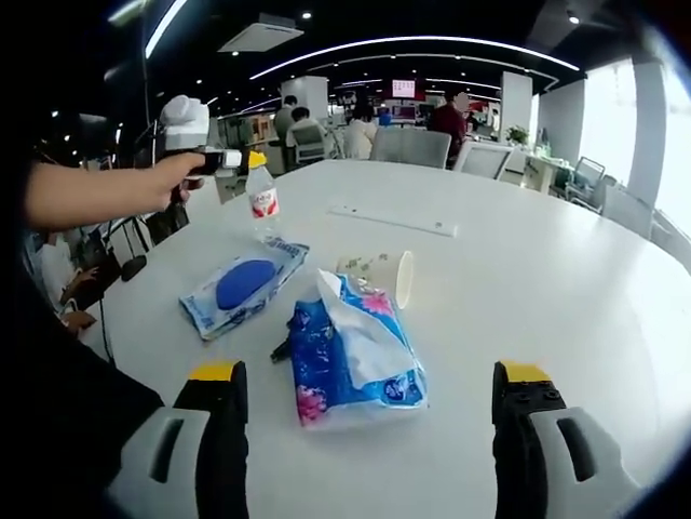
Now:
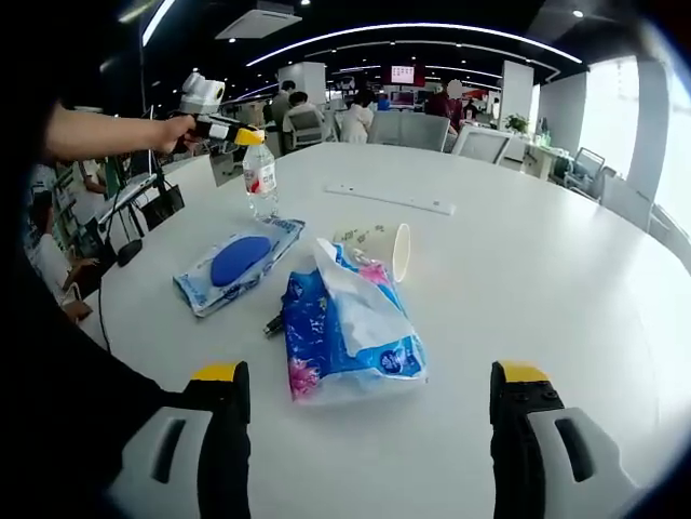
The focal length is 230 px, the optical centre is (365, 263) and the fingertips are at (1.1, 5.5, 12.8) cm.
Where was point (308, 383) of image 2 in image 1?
[315, 410]
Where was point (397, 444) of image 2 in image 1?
[401, 466]
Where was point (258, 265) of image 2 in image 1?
[263, 289]
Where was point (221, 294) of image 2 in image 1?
[228, 318]
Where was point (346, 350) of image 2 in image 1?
[351, 383]
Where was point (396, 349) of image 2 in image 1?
[399, 378]
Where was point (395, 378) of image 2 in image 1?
[398, 408]
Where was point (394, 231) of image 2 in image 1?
[398, 260]
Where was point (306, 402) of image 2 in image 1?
[314, 428]
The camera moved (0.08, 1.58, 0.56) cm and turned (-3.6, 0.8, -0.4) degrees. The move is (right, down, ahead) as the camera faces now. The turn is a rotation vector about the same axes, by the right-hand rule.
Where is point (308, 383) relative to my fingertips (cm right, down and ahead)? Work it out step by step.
Match in image 1: (315, 410)
Lens distortion: too large to triangulate
Depth ~ 14.8 cm
Right of the camera ~ -4.2 cm
Down from the camera ~ 8.7 cm
From the fingertips = (right, down, depth) - fingertips = (-4.2, 8.7, 14.8) - (1.1, 5.5, 12.8) = (-5.3, 3.2, 2.0) cm
Between the fingers? no
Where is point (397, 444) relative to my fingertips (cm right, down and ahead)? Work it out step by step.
Match in image 1: (401, 466)
Lens distortion: too large to triangulate
Depth ~ 14.5 cm
Right of the camera ~ 2.7 cm
Down from the camera ~ 15.0 cm
From the fingertips = (right, down, depth) - fingertips = (2.7, 15.0, 14.5) - (1.1, 5.5, 12.8) = (1.6, 9.5, 1.7) cm
Between the fingers? no
